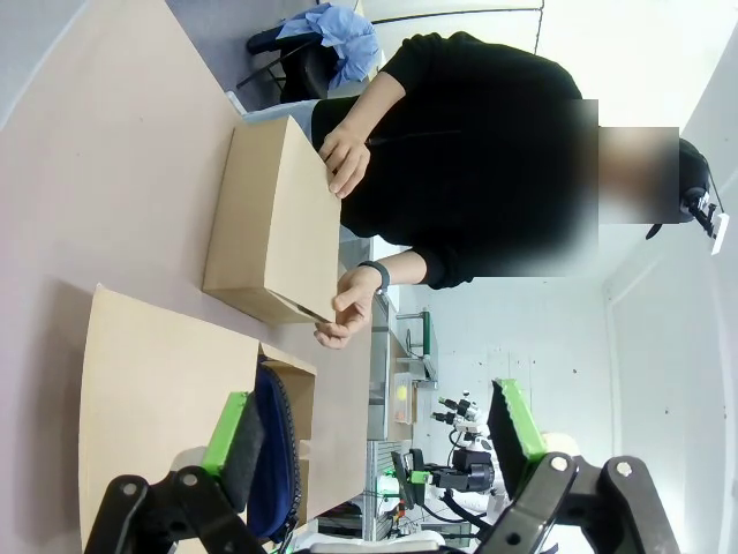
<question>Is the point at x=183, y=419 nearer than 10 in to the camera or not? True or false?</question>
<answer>False</answer>
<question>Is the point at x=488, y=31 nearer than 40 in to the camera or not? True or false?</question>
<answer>False</answer>
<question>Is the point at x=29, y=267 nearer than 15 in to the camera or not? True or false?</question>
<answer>True</answer>
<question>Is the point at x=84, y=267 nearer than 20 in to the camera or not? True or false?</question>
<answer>True</answer>
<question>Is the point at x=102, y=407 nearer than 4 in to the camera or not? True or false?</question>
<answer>False</answer>
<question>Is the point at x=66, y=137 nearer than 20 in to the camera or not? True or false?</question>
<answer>True</answer>
